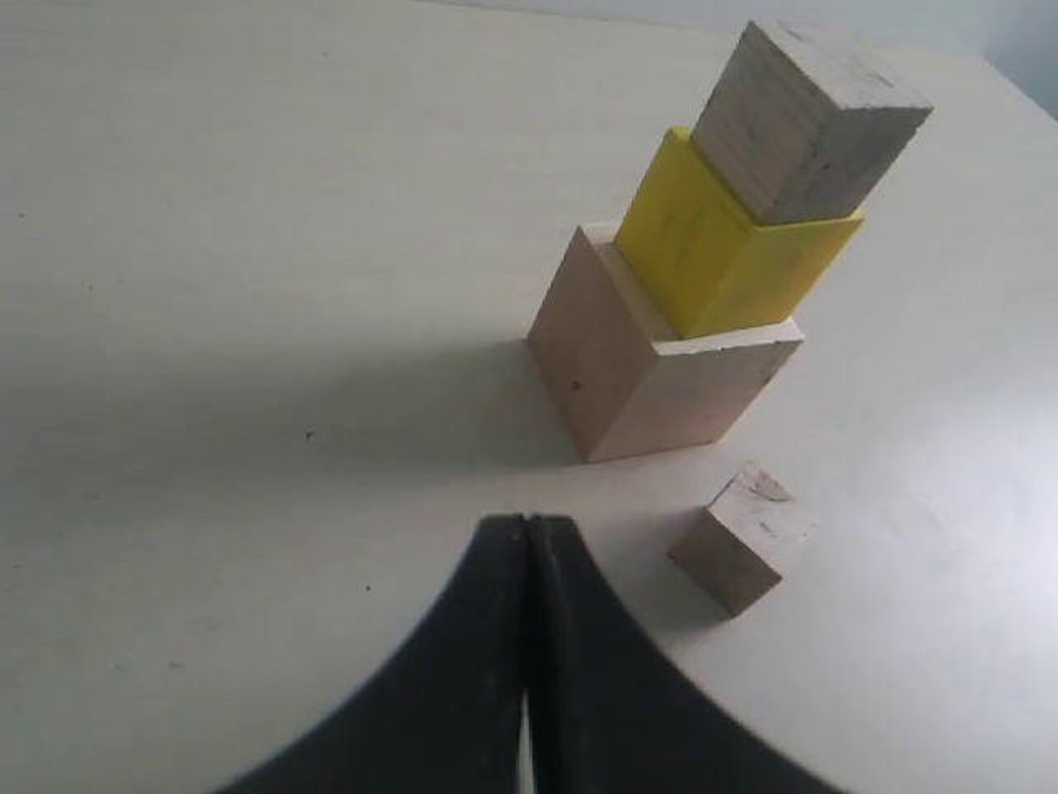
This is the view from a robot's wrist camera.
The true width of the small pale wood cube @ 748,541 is 5.4 cm.
